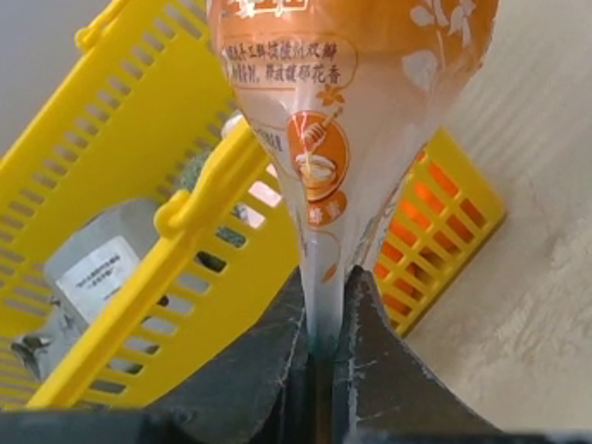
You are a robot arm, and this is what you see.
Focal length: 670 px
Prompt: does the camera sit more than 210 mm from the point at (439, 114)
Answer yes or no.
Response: No

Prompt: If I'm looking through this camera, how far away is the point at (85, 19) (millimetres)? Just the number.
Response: 614

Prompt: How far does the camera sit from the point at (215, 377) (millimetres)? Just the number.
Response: 89

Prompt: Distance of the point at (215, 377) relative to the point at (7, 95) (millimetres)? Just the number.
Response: 597

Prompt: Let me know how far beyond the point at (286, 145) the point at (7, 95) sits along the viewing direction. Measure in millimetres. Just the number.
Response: 525

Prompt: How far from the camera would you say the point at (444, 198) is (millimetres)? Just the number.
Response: 443

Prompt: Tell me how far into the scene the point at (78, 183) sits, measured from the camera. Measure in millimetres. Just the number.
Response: 635

